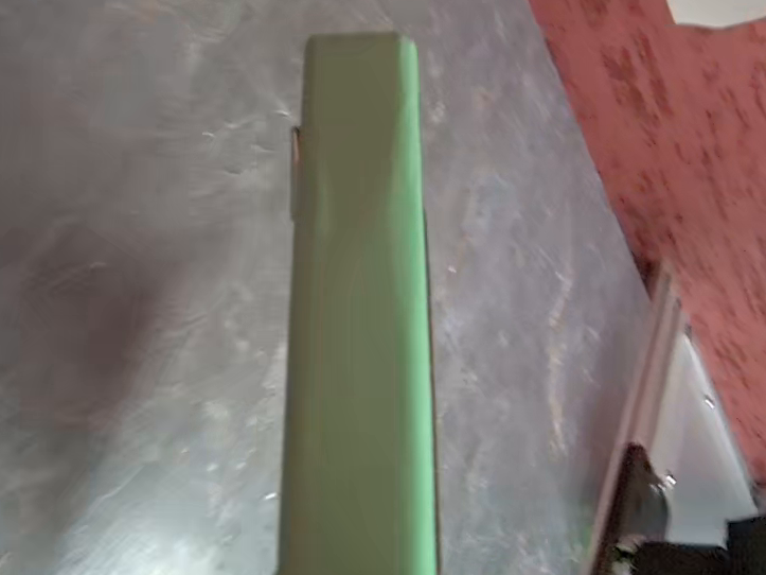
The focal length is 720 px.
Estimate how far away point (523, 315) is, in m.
0.463
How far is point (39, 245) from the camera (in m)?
0.227
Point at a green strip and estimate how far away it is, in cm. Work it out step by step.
Location: (355, 571)
Opposite edges: (284, 443), (433, 444)
Apparent span = sqrt((433 - 284)^2 + (444 - 443)^2) = 149 px
Physical span ≈ 1.7 cm
Depth = focal length * physical span / apparent span = 720 * 1.7 / 149 = 8.2 cm
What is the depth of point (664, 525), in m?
0.541
